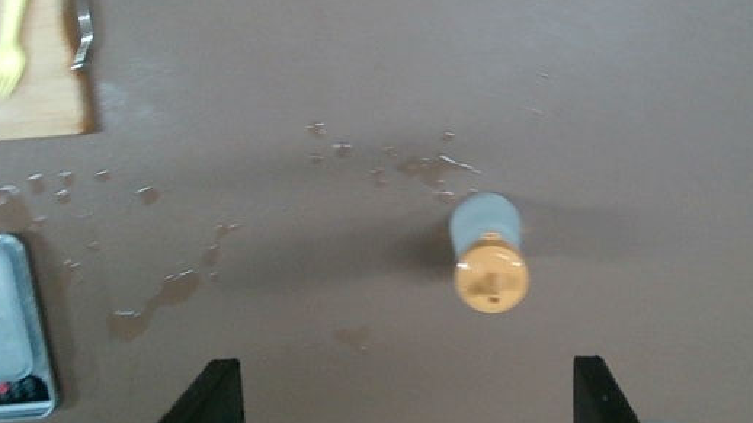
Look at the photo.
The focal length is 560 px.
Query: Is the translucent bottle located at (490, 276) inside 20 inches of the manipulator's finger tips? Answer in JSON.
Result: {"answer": true}
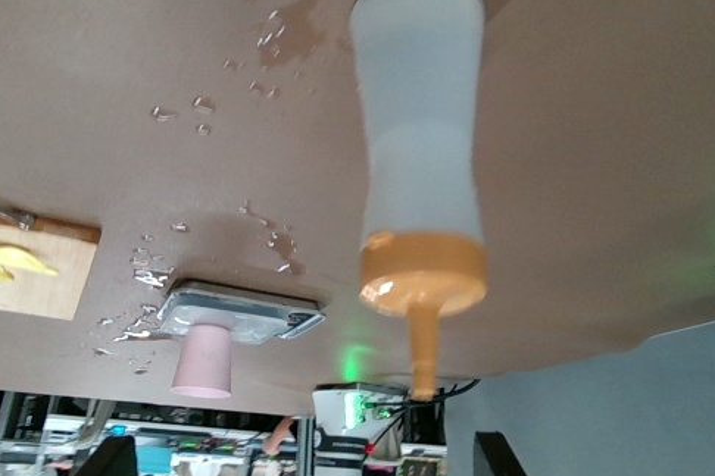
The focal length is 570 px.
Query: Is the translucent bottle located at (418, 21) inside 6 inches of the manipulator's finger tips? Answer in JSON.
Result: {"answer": false}
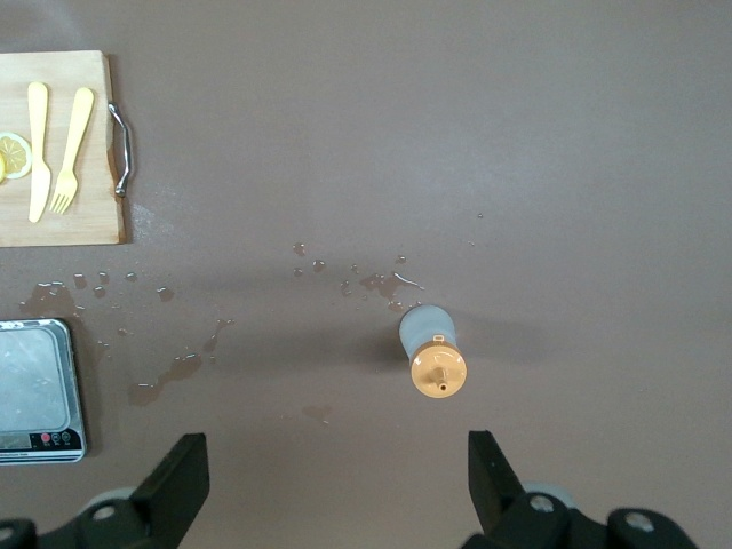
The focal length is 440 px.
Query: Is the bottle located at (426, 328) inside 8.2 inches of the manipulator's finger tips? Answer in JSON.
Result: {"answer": false}
